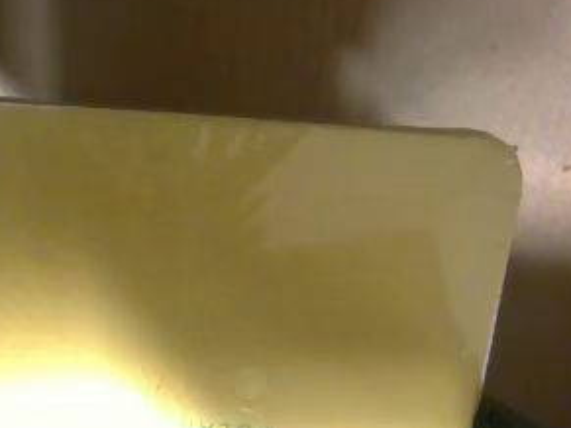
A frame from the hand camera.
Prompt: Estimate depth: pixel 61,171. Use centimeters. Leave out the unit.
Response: 6.6

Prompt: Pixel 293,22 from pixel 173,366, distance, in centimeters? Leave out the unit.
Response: 8.6

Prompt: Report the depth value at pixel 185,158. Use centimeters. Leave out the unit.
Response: 6.8

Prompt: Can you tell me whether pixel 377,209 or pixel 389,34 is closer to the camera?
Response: pixel 377,209

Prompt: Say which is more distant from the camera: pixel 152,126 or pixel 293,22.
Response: pixel 293,22

